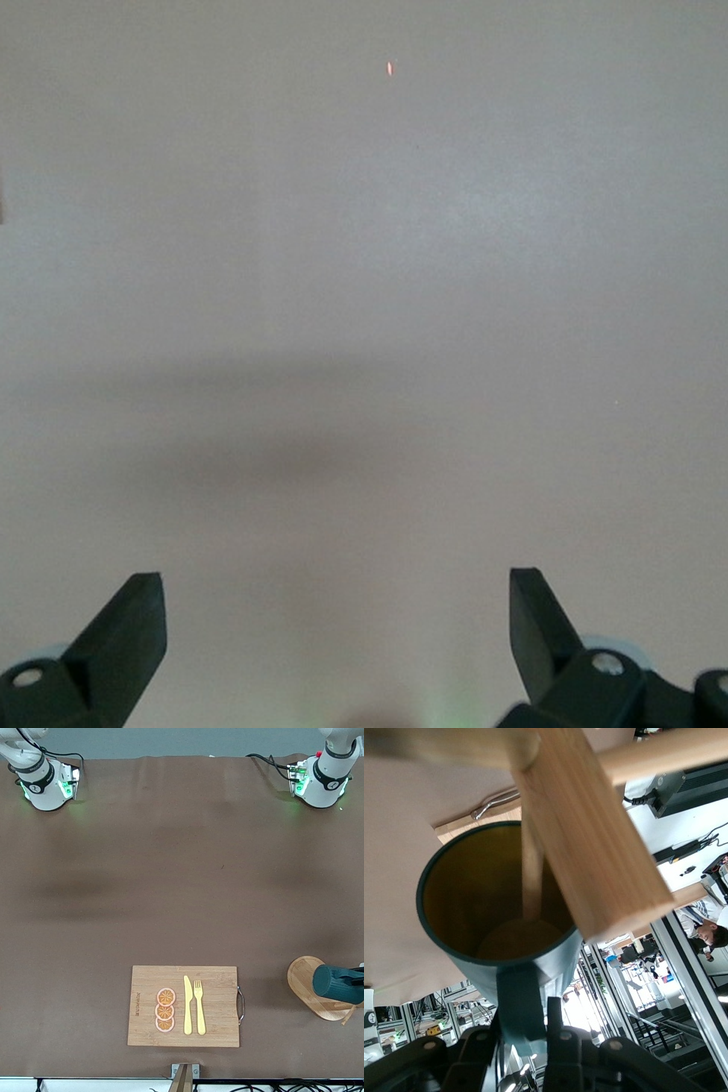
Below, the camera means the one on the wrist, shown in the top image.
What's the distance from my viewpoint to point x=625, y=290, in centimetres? The camera is 59.9 cm from point x=625, y=290.
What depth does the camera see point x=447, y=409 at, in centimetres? Its depth is about 62.6 cm.
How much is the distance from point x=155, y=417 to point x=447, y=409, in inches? Approximately 12.5 in.
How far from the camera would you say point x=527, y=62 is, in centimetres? Its depth is about 57.0 cm.
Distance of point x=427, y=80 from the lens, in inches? 22.7 in.
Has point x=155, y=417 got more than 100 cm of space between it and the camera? No.
